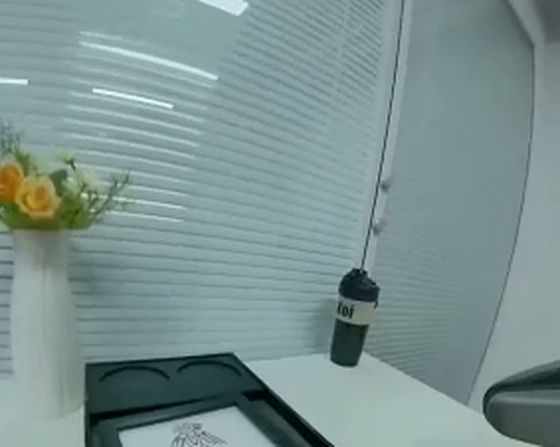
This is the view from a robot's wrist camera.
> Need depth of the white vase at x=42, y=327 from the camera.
About 0.279 m.
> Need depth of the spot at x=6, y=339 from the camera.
About 0.340 m.
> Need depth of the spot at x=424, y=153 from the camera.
About 0.815 m.
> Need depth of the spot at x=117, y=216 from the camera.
About 0.444 m.
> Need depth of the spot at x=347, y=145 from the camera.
About 0.675 m.
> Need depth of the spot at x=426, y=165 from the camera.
About 0.823 m.
